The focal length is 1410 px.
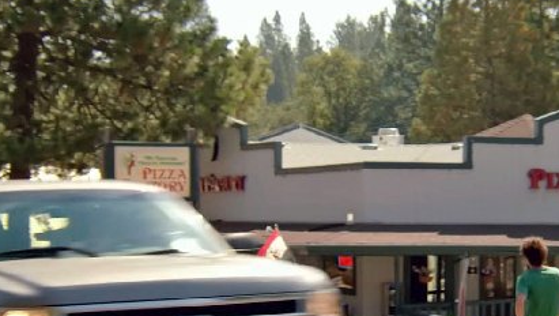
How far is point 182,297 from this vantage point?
21.9 feet

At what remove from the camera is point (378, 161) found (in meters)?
32.8

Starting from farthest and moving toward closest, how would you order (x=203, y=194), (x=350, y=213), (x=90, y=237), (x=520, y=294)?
(x=203, y=194)
(x=350, y=213)
(x=520, y=294)
(x=90, y=237)

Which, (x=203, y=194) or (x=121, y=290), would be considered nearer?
(x=121, y=290)

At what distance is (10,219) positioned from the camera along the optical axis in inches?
313

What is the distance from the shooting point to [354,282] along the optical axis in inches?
1268

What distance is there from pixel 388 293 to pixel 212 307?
84.7 feet

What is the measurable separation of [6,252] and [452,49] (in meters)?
54.1

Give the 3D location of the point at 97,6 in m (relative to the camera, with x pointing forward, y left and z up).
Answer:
(34.13, 4.34, 3.61)

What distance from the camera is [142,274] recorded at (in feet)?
22.4

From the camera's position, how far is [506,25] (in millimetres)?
60229

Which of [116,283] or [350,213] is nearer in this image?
[116,283]

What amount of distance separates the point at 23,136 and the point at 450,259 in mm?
10706

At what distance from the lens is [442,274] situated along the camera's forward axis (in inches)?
1323

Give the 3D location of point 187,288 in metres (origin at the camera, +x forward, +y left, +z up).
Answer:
(6.70, 0.44, -0.62)

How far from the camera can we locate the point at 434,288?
1328 inches

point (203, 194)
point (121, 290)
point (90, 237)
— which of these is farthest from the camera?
point (203, 194)

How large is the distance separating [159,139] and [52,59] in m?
3.22

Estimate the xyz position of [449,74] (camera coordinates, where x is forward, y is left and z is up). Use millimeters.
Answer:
(60891, -7377, 3637)

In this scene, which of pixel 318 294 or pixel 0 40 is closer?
pixel 318 294

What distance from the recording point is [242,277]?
22.7 ft

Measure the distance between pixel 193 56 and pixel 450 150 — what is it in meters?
7.60

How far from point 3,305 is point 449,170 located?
26.3 meters
